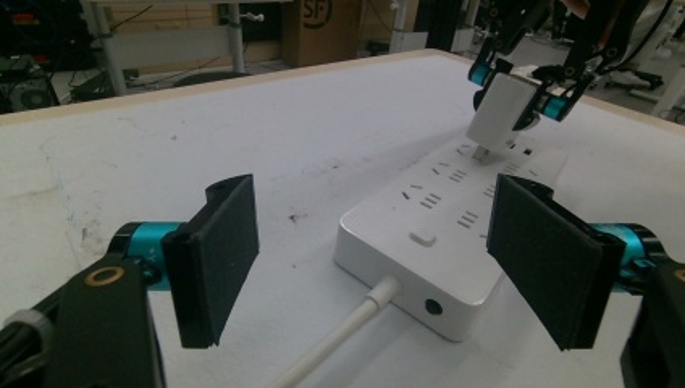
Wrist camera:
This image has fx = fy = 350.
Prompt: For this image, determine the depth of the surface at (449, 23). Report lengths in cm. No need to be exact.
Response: Its depth is about 146 cm.

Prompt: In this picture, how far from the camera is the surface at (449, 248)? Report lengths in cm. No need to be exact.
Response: 19 cm or so.

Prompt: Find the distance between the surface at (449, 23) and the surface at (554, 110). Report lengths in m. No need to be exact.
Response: Around 1.42 m, point to point.

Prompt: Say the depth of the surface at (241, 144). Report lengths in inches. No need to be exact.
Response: About 13 in.

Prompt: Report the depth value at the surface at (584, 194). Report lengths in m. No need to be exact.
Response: 0.30 m from the camera.

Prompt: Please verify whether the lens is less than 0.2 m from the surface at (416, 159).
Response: No

